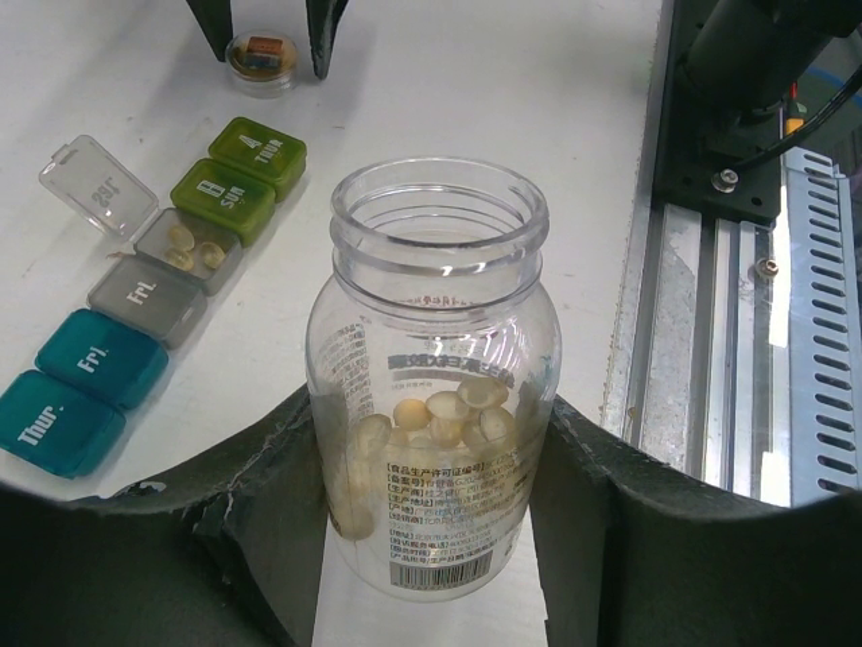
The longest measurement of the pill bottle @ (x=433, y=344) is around 96 millimetres.
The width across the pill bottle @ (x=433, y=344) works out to 47 millimetres.
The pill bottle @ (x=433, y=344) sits 87 millimetres from the camera.
